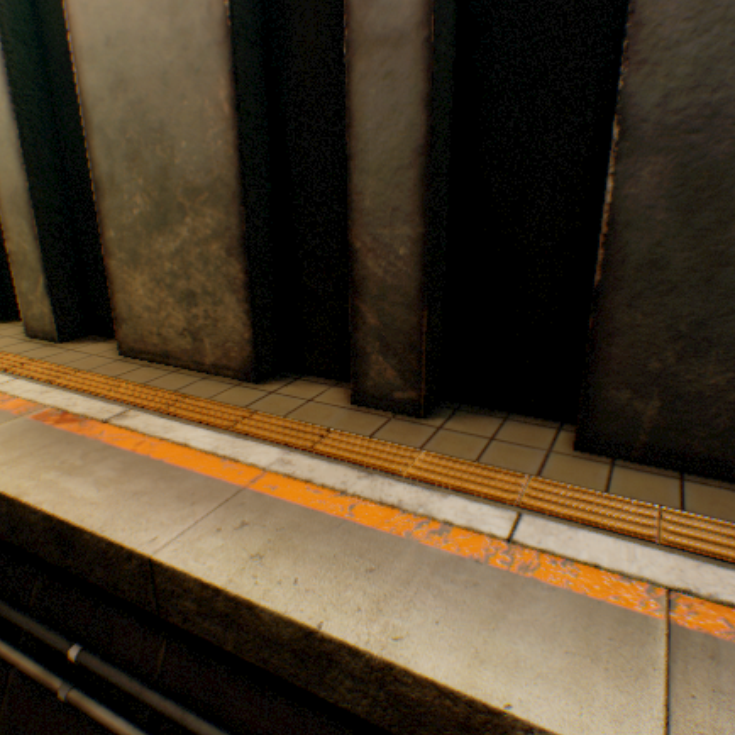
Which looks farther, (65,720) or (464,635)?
(65,720)

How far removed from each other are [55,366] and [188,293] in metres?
1.46

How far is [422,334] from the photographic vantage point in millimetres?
3500

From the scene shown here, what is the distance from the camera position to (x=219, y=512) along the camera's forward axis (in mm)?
2706

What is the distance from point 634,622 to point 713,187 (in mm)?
1983

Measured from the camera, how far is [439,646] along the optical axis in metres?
1.93

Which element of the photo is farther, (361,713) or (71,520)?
(71,520)

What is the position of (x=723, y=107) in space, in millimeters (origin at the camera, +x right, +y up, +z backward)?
(1622, 1184, -2442)

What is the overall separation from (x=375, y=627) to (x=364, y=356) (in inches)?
80.0

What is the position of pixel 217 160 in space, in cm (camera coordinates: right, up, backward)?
(-108, 150, -388)

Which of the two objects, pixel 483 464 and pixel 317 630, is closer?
pixel 317 630

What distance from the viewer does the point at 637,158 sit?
2658mm

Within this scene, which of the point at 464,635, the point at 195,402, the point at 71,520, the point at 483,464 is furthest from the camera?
the point at 195,402

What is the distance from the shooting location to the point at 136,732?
2.47 m

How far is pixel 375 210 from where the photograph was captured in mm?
3399

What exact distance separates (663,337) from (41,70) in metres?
5.56

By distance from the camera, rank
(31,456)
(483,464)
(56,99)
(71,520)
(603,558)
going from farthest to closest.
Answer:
(56,99), (31,456), (483,464), (71,520), (603,558)

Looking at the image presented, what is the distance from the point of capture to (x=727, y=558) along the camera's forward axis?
7.62 feet

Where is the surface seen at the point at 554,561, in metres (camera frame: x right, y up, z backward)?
(0.80, -0.83, -2.34)

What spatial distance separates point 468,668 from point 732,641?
961 millimetres

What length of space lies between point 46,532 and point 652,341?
3.32 meters

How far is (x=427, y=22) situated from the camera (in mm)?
2922

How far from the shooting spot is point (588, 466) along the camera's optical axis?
307 centimetres
